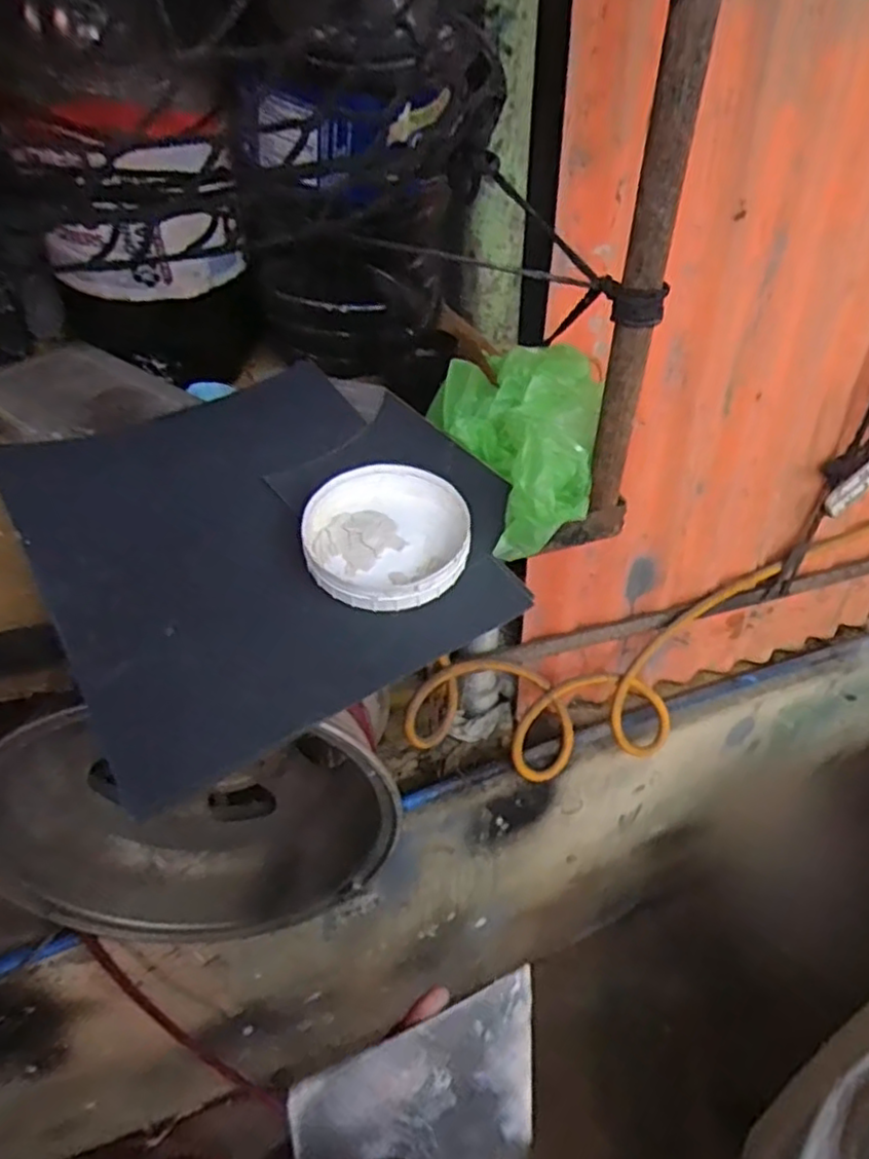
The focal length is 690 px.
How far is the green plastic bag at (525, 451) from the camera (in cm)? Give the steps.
Endpoints: (517, 346), (517, 561)
Real size: about 13.7 cm
Apparent size = 561 - 346 = 215 px
Distance from the camera = focal length * real size / apparent size = 690 * 13.7 / 215 = 44.0 cm
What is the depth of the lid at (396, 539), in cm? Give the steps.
Endpoints: (300, 536), (471, 536)
Real size: about 10.1 cm
Apparent size = 471 - 300 = 171 px
Distance from the camera = focal length * real size / apparent size = 690 * 10.1 / 171 = 40.8 cm
